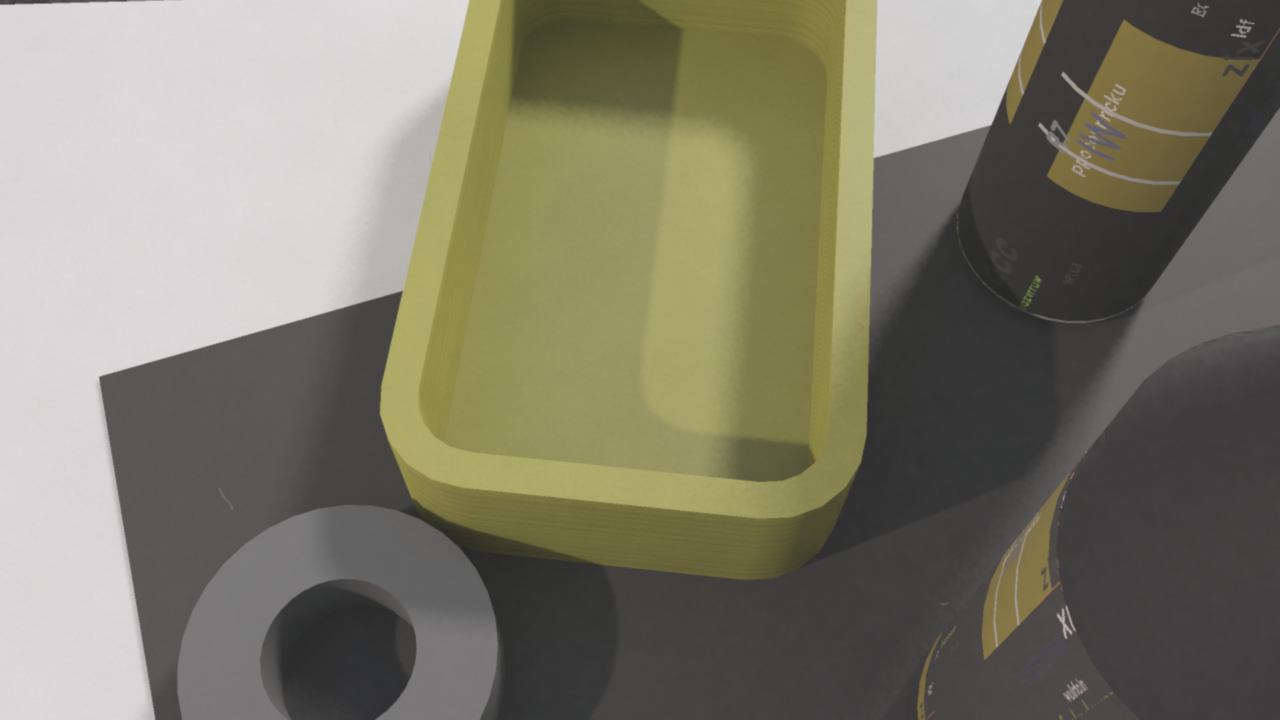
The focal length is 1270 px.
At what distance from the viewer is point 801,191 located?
33.6cm

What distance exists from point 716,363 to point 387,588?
0.10 metres

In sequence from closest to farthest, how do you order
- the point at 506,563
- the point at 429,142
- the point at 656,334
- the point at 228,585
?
the point at 228,585 → the point at 506,563 → the point at 656,334 → the point at 429,142

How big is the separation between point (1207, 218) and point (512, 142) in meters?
0.19

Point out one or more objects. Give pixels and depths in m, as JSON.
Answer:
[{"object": "tray", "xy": [643, 284], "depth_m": 0.322}]

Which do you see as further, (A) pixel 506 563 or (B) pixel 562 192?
(B) pixel 562 192

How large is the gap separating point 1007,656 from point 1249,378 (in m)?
0.07

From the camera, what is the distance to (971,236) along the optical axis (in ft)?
1.04

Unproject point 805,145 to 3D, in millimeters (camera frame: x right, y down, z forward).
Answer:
(45, -58, 343)

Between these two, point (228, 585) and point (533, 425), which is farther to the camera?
point (533, 425)

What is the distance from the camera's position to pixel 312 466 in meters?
0.30

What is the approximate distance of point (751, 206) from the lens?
0.33 metres

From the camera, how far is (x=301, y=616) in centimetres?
27.6

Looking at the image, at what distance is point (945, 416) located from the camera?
309mm

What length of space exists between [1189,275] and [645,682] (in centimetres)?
17.6

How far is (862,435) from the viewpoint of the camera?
0.26m

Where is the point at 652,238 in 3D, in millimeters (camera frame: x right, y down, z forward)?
(3, -31, 328)

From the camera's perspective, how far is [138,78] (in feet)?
1.17
